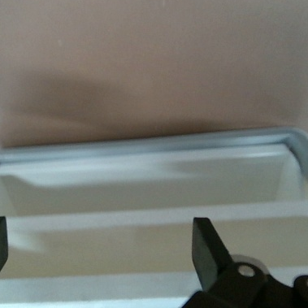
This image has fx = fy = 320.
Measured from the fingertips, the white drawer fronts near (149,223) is 5 centimetres away.
